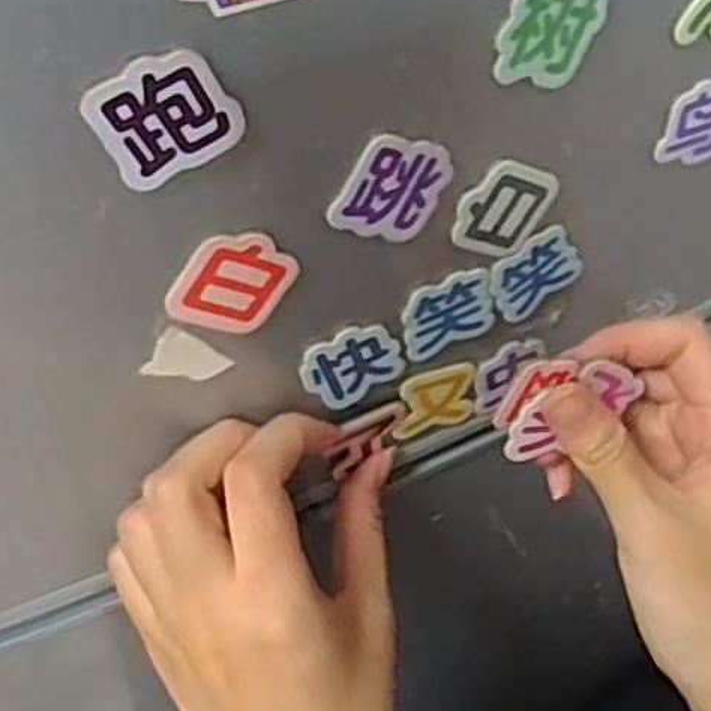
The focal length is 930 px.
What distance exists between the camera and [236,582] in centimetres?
28.9

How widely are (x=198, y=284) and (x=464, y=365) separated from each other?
0.117 meters

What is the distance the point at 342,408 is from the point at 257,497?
54 mm

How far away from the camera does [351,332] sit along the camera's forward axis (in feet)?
0.997

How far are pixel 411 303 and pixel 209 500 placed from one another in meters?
0.089

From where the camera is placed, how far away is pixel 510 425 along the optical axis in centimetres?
31.3

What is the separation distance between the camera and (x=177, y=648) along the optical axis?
0.304 meters

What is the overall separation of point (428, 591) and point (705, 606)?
345mm

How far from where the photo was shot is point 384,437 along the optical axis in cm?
34.9

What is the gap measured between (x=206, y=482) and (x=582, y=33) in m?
0.174

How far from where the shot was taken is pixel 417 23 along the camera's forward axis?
0.237 m

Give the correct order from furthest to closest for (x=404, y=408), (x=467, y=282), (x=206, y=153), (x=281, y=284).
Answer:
(x=404, y=408) > (x=467, y=282) > (x=281, y=284) > (x=206, y=153)

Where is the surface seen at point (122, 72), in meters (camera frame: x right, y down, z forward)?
(-0.054, -0.066, 0.214)

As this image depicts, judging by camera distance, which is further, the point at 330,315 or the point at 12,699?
the point at 12,699

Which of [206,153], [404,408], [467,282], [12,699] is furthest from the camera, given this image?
[12,699]

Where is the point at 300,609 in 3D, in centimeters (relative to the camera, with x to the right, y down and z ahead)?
(-1.6, 7.5, 28.6)

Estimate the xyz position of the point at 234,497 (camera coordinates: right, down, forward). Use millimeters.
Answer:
(-36, 42, 288)

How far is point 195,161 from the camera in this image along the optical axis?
0.776ft

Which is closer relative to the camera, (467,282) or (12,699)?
(467,282)

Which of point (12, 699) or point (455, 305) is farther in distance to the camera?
point (12, 699)

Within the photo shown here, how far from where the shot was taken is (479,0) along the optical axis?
23.9cm

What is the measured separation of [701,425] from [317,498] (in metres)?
0.140

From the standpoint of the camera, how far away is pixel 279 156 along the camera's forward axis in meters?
0.247
